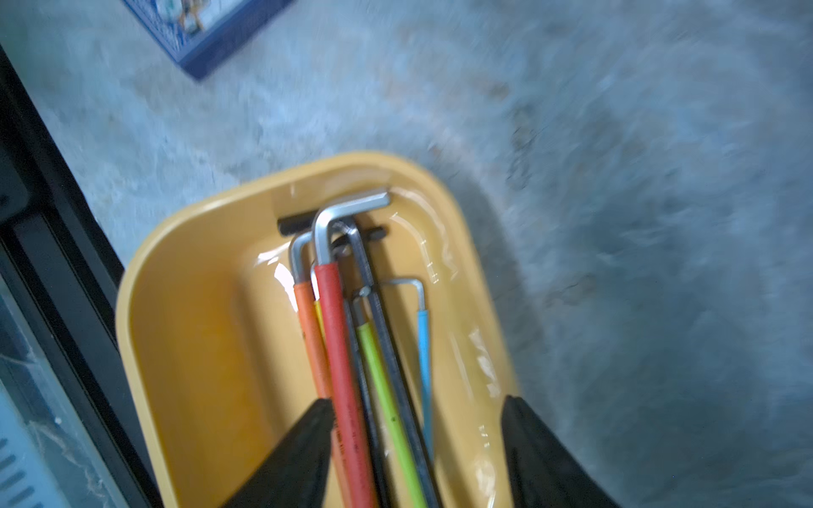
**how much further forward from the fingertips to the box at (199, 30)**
Around 16.0 cm to go.

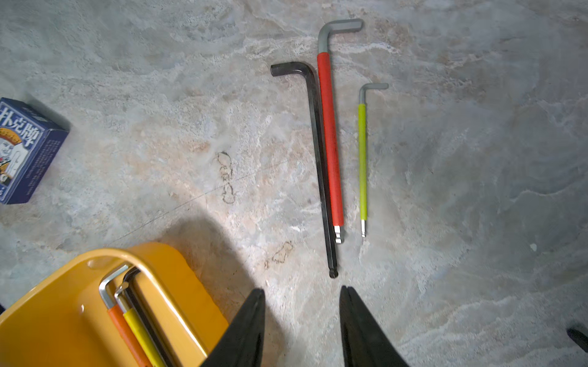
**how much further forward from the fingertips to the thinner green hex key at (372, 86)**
Around 18.9 cm to go.

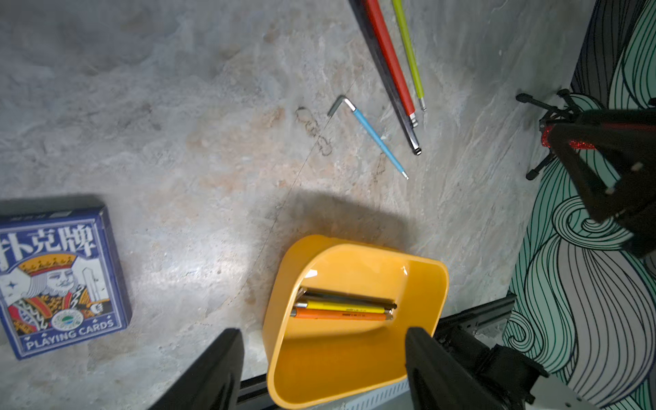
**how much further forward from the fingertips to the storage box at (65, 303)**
Around 5.2 cm to go.

